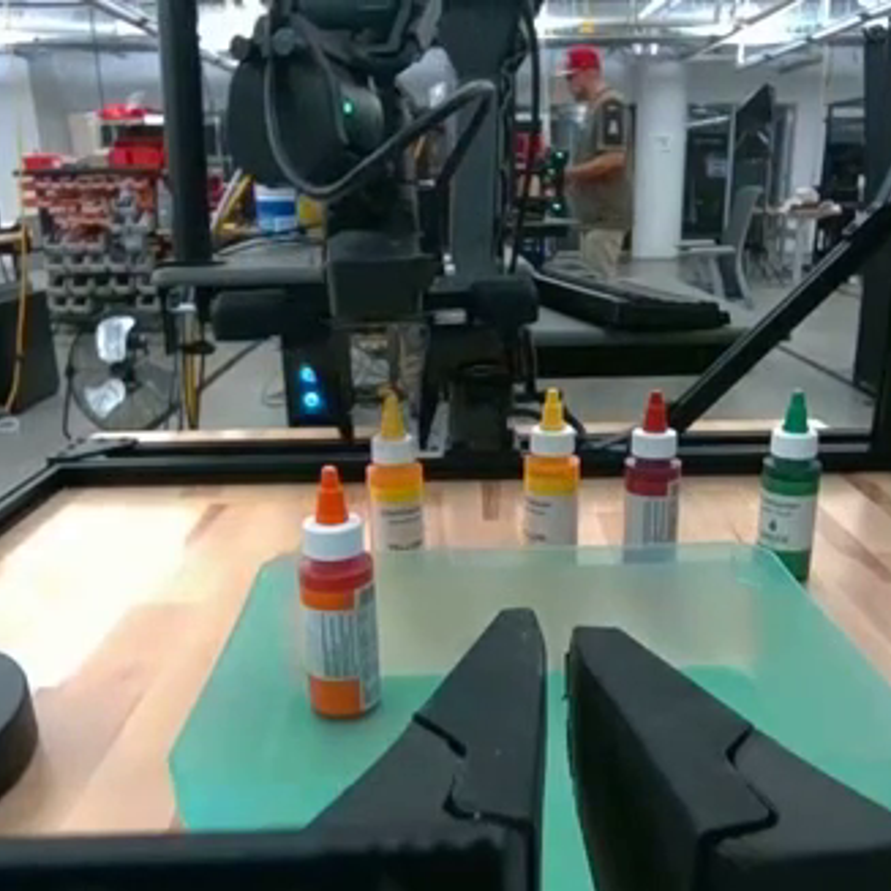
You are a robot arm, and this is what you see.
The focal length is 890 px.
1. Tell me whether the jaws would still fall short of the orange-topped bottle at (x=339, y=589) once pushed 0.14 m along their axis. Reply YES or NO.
YES
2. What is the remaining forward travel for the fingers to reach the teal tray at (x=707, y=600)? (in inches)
13.9 in
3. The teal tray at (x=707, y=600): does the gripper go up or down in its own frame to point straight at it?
Down
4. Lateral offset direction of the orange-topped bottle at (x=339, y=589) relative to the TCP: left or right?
Left
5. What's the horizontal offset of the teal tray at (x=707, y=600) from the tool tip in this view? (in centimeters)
Right by 11.6 cm
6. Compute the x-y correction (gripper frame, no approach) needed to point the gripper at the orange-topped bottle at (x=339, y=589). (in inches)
Left by 3.1 in, then down by 5.1 in
